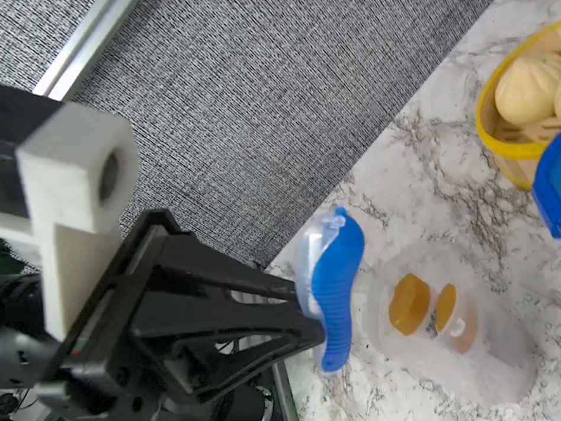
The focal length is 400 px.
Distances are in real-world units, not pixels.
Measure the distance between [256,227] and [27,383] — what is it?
23.08 inches

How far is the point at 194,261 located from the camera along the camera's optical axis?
0.677 ft

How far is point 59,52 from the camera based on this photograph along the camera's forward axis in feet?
2.127

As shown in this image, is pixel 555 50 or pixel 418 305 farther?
pixel 555 50

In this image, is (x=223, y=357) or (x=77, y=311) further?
(x=223, y=357)

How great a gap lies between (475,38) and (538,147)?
0.365 meters

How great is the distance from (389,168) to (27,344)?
511 mm

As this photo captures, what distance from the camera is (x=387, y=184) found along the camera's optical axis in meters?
0.596

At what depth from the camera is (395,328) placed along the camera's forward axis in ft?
0.894

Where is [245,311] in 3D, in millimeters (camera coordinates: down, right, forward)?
(43, -14, 186)

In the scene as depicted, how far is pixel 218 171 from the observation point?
29.41 inches

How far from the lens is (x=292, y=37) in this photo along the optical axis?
68.5cm

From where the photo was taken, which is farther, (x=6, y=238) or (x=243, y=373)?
(x=243, y=373)

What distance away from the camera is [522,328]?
1.025ft

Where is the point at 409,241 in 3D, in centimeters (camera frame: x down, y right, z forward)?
(3.6, 16.7, 49.0)

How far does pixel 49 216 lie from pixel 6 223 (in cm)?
1.7

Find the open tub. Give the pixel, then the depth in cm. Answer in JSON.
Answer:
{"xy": [499, 367], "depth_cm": 25.5}

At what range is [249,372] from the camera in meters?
0.203
